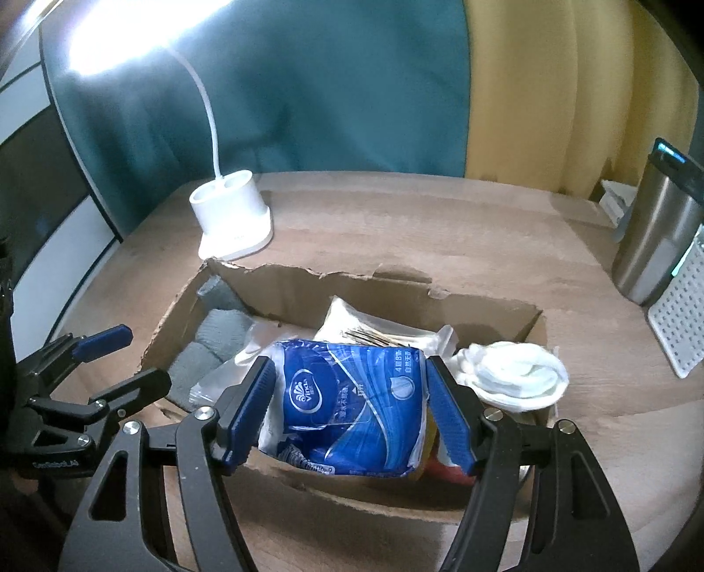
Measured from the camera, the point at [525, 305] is 14.1 cm away.
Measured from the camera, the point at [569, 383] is 15.6 cm away.
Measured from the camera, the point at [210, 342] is 18.5 cm away.
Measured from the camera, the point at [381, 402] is 10.0 cm away.
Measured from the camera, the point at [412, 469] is 9.1 cm away.
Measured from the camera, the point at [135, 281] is 31.7 cm away.
